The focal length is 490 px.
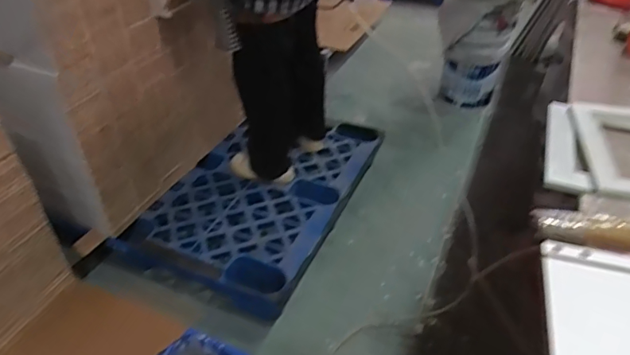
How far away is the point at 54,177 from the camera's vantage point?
1403 mm

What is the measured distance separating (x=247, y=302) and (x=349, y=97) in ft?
4.35

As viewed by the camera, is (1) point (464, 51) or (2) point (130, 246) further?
(1) point (464, 51)

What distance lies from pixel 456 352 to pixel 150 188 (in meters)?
1.05

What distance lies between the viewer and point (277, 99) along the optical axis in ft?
5.16

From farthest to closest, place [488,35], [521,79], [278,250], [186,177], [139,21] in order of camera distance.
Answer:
[521,79]
[488,35]
[186,177]
[278,250]
[139,21]

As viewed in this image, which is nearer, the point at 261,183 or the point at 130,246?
the point at 130,246

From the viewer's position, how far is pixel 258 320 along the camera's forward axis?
1.44 meters

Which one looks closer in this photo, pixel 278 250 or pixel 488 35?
pixel 278 250

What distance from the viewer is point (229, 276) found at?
1.43m

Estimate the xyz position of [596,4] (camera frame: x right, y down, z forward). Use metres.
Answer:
(0.755, -0.464, 1.302)

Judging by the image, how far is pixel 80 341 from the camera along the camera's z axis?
1106mm

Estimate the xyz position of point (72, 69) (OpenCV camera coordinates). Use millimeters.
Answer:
(-593, -264, 1188)

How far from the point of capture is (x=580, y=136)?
2.669 feet

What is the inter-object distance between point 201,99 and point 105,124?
389 mm

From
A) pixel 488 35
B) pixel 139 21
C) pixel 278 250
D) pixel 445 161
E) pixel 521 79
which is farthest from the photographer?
pixel 521 79

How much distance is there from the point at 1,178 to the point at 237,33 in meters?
0.72

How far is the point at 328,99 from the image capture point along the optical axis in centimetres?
238.4

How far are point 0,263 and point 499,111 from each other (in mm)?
2092

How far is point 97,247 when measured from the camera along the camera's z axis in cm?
150.4

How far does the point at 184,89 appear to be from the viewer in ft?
5.13

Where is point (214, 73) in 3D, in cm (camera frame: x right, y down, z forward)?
(-33.6, -34.7, 162.0)

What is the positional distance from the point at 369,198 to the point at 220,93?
65.6 centimetres
